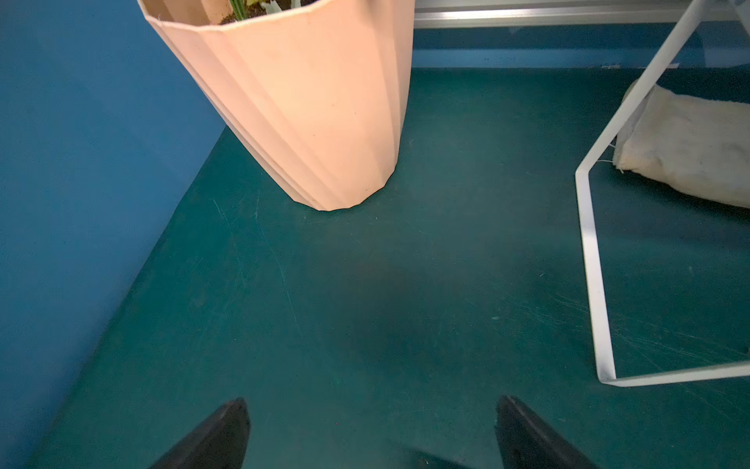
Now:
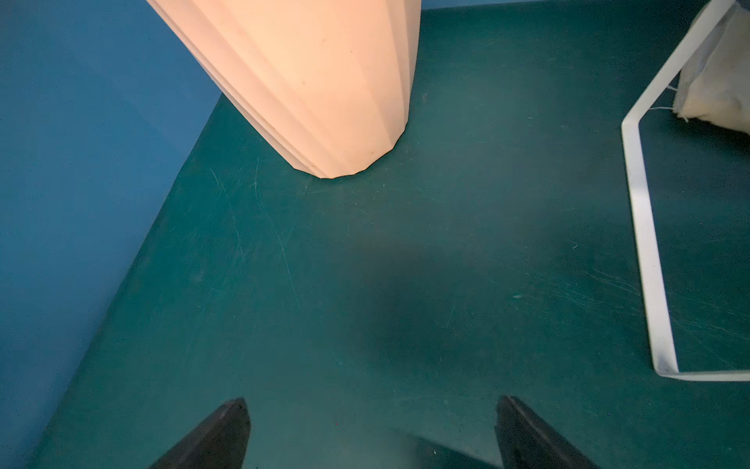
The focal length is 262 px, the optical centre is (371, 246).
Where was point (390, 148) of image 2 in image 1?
[382, 186]
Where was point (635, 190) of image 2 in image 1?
[585, 228]
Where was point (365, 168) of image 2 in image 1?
[359, 202]
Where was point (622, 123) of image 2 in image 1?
[576, 172]
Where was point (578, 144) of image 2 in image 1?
[540, 188]
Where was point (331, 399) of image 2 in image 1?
[330, 417]
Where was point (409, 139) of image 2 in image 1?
[398, 178]
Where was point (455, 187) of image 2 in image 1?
[439, 221]
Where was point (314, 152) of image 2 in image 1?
[317, 188]
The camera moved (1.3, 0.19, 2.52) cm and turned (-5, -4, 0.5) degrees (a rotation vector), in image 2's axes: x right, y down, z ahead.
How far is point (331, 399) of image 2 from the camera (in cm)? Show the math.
Same point in image 1: (330, 417)
Lens distortion: small, but non-square pixels can throw off triangulation
Estimated depth ≈ 19.6 cm
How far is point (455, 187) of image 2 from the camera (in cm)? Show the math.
Same point in image 1: (439, 221)
Lens distortion: small
Without the rotation = (439, 221) rotated by (5, 4, -0.5) degrees = (460, 196)
Shift in y = 196 − 187 = 9 px, too small to triangulate
Estimated depth ≈ 23.6 cm
